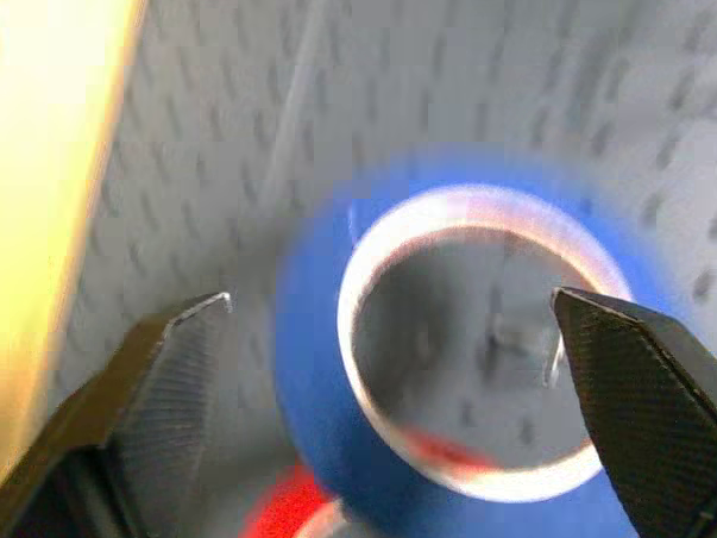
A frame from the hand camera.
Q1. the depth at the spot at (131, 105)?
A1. About 227 mm.

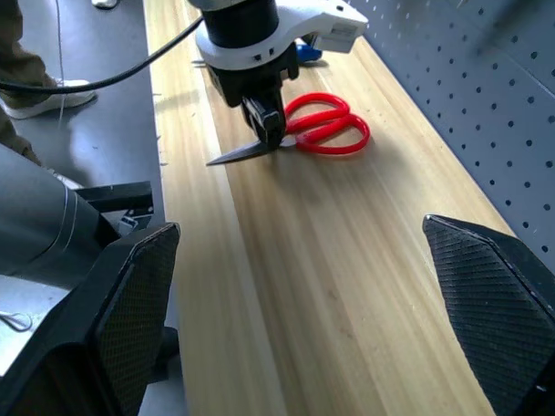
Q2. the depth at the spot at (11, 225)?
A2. About 271 mm.

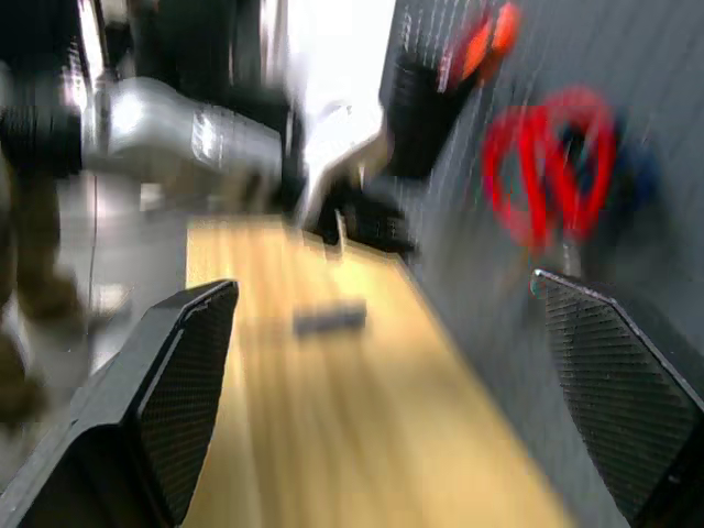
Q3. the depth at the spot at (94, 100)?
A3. About 257 mm.

